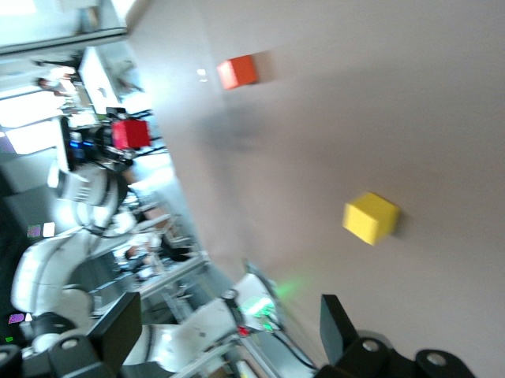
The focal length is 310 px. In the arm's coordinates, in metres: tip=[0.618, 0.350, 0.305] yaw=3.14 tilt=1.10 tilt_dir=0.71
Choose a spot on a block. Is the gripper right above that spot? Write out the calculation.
Block: at (371, 216)
Spot straight below the gripper: (500, 130)
Offset right in the image ~ -0.072 m
Offset up in the image ~ -0.159 m
Image right, in the arm's axes = (cos(yaw), sin(yaw)) = (cos(3.14), sin(3.14)) = (-1.000, 0.002)
Image up, in the arm's axes = (-sin(yaw), cos(yaw)) = (-0.002, -1.000)
Move = offset right * image right + offset up * image up = -0.072 * (-1.000, 0.002) + (-0.159) * (-0.002, -1.000) = (0.072, 0.159) m
Goal = tip + move = (0.618, 0.350) + (0.072, 0.159) = (0.690, 0.509) m
Length of the move = sqrt(0.072**2 + 0.159**2) = 0.175 m
Lined up (within 0.02 m)? 0.175 >= 0.02, so no
